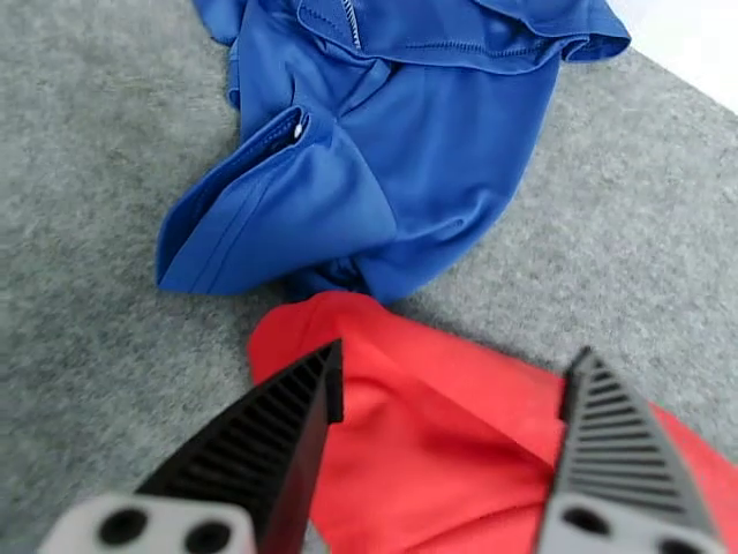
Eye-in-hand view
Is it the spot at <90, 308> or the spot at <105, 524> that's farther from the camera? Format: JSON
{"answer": "spot at <90, 308>"}

